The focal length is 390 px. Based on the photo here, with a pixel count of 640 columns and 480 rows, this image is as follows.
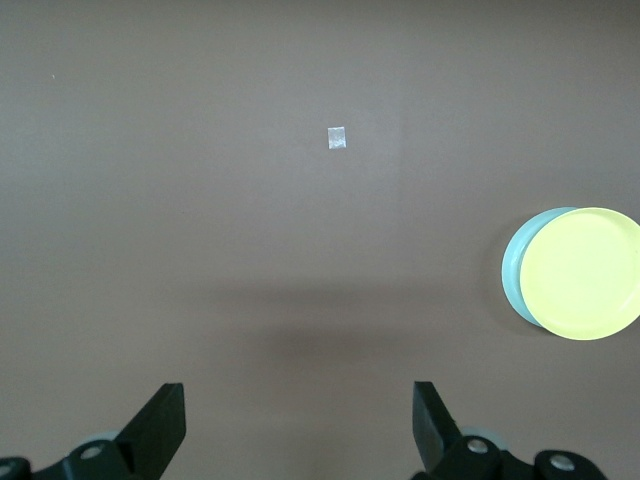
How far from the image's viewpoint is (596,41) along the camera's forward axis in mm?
520

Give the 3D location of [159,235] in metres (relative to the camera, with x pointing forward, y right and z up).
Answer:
(0.578, -0.245, 0.013)

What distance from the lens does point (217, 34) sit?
54.1 cm

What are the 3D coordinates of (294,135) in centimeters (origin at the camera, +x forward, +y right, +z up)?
(55.2, -4.1, 15.5)

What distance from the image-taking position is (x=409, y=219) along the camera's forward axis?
558 mm

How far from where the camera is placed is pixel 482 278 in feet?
1.85

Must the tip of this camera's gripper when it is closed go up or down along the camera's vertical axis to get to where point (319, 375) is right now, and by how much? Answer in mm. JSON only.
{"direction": "down", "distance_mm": 138}

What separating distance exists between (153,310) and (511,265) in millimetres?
533

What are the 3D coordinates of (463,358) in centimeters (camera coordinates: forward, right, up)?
(57.9, 21.0, -17.1)

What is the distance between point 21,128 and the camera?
56.8 cm

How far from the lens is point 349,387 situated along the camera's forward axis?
0.59 m

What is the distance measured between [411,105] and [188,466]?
65.3cm

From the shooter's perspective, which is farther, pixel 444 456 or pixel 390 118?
pixel 390 118

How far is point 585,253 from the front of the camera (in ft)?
1.73

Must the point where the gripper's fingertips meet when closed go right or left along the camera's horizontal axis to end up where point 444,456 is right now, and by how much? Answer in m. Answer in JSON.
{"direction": "right", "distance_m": 0.043}

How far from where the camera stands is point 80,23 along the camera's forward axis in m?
0.55

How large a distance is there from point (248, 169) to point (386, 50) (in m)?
0.25

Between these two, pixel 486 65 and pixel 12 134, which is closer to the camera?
pixel 486 65

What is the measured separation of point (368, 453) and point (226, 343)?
28.0 centimetres

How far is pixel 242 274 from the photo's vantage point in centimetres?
57.9

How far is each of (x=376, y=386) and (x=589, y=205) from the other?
0.41 metres

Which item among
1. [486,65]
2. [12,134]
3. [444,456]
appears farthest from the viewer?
[12,134]

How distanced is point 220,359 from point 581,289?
0.53 m

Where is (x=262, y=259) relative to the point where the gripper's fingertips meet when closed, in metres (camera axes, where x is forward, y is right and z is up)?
(0.410, -0.079, 0.040)

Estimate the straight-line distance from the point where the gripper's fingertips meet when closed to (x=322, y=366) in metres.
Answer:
0.44

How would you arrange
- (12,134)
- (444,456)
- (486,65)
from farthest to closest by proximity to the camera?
(12,134)
(486,65)
(444,456)
